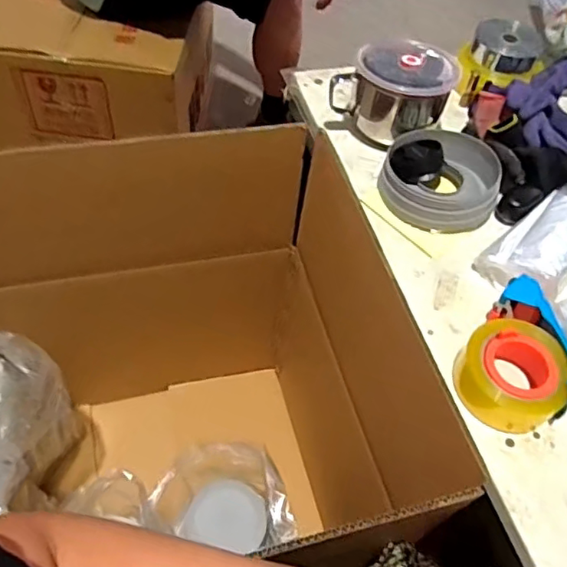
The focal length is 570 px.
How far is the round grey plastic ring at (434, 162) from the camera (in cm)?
76.7
